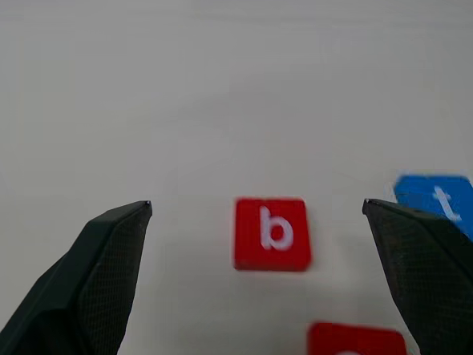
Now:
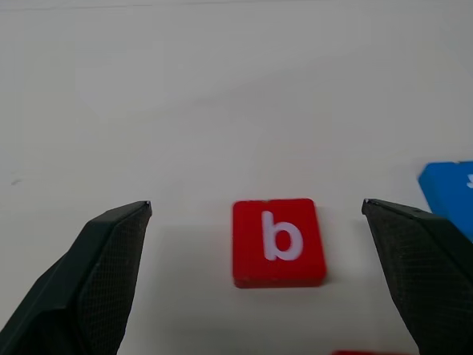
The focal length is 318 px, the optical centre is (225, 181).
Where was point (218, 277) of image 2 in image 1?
[218, 263]
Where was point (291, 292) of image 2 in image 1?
[281, 277]
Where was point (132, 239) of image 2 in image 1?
on the gripper
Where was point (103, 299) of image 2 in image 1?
on the gripper
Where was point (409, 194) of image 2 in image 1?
[384, 199]
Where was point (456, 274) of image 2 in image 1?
on the gripper
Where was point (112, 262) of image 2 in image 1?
on the gripper
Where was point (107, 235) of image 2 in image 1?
on the gripper
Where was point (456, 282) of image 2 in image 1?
on the gripper
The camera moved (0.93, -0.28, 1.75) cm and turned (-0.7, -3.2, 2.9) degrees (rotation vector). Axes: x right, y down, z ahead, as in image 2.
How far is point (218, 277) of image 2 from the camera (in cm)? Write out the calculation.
In image 1: (218, 263)
Lens distortion: small
Corrected for the turn = (218, 263) rotated by (0.7, 3.2, -2.9) degrees = (240, 259)
Disparity in x = 240 - 218 = 22 px
Pixels from centre = 240 - 225 = 15 px
Depth = (focal length × move right - pixels from centre × move ahead) / disparity = (318 × 0.93 - 15 × 1.75) / 22 = (295.74 - 26.25) / 22 = 269.49 / 22 = 12.2 cm
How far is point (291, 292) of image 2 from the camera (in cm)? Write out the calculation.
In image 1: (281, 277)
Lens distortion: small
Corrected for the turn = (281, 277) rotated by (0.7, 3.2, -2.9) degrees = (304, 270)
Disparity in y = 270 - 292 = -22 px
Pixels from centre = 270 - 181 = 89 px
Depth = (focal length × move down - pixels from centre × move ahead) / disparity = (318 × (-0.28) - 89 × 1.75) / (-22) = (-89.04 - 155.75) / (-22) = -244.79 / (-22) = 11.1 cm
